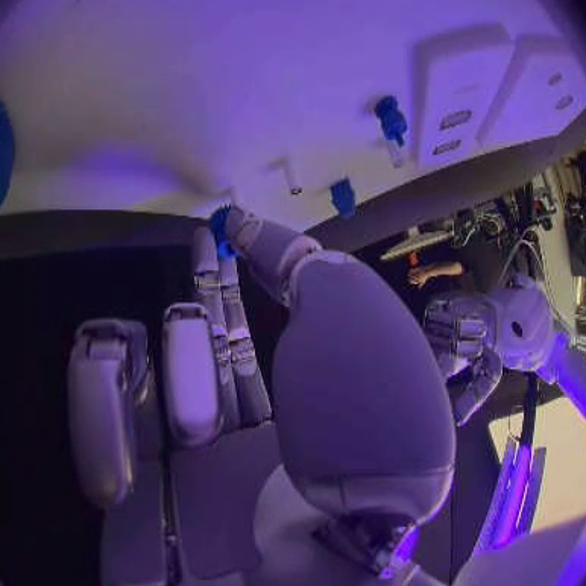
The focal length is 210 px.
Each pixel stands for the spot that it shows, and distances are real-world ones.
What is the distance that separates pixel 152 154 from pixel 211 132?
0.028 meters

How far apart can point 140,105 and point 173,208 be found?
75 mm

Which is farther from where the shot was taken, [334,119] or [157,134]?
[334,119]

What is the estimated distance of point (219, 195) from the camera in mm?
127

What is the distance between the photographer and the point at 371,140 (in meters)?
0.120

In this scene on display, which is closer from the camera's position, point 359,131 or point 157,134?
point 157,134

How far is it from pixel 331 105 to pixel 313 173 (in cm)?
5.9

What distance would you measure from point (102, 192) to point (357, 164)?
170 mm

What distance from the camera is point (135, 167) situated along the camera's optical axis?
0.072m

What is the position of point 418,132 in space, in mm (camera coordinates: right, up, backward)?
(86, 87, -110)

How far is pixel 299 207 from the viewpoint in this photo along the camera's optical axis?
0.195 metres

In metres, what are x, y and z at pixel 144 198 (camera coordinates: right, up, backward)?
(-0.084, 0.045, -0.094)

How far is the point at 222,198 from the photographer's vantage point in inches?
5.23

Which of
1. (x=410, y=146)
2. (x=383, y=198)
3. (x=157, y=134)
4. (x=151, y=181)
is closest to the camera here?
(x=157, y=134)

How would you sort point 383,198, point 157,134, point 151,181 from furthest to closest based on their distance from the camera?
point 383,198
point 151,181
point 157,134

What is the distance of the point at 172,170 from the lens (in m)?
0.087

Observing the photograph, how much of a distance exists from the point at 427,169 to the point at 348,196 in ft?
0.305

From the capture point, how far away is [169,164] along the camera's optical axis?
0.082 metres

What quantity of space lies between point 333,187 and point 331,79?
100 millimetres

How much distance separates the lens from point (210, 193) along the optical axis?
0.122m

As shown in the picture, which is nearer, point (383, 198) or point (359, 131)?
point (359, 131)

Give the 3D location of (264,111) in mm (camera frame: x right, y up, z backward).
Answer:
(-11, 65, -78)

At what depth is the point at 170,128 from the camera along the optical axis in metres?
0.065
